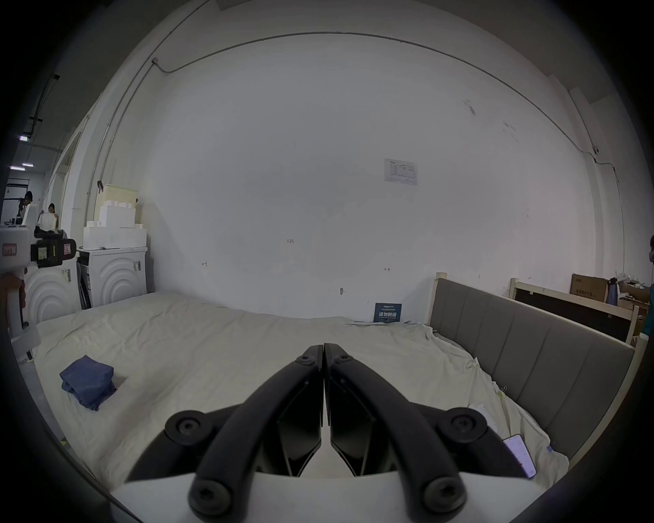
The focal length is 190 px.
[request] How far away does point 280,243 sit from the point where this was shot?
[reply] About 117.5 cm
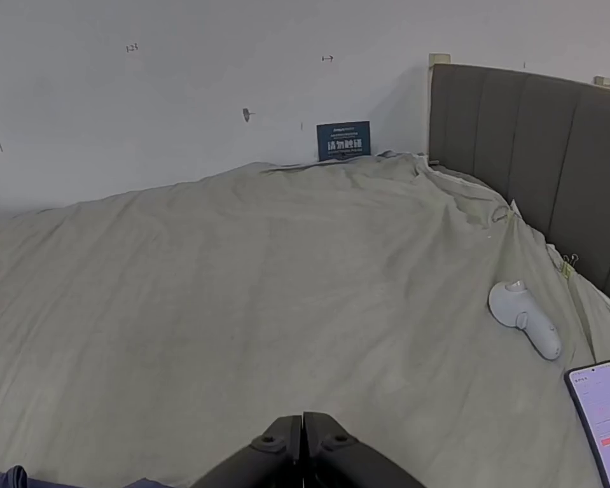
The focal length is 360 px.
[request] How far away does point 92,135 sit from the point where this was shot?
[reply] About 106.6 cm
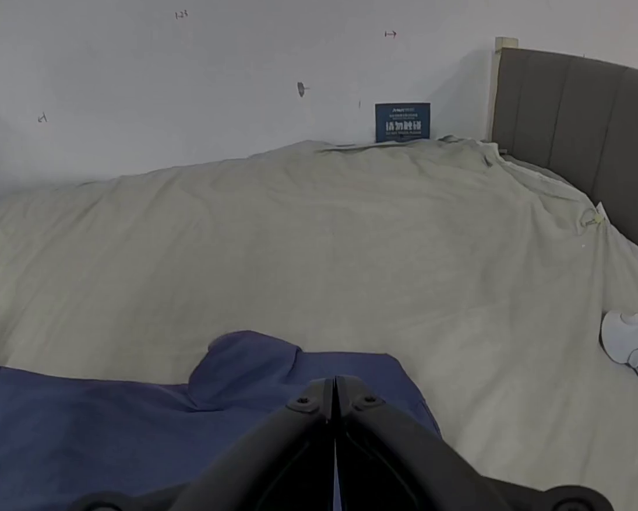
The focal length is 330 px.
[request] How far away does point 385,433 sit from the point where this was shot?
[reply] About 7.2 cm
